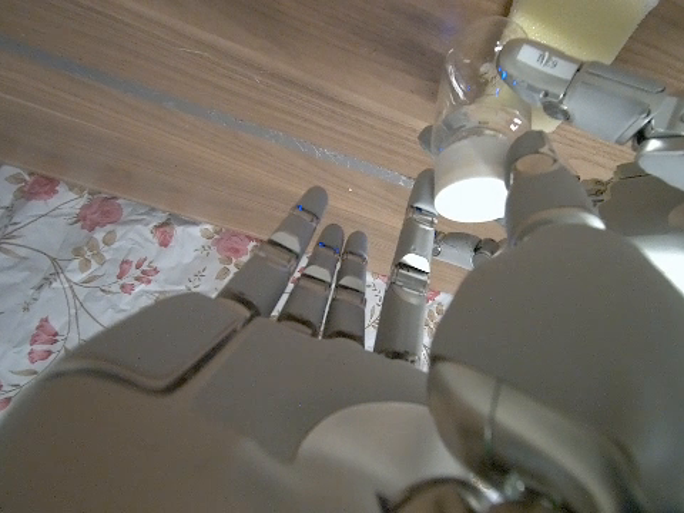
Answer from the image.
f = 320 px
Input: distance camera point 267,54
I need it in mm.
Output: 278 mm.
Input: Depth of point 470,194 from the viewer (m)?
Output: 0.14 m.
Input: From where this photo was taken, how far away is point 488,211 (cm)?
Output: 15 cm.
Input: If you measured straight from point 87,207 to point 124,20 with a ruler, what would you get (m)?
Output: 0.37 m.
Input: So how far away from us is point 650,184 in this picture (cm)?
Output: 16 cm.
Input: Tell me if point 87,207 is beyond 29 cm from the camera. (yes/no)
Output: Yes.
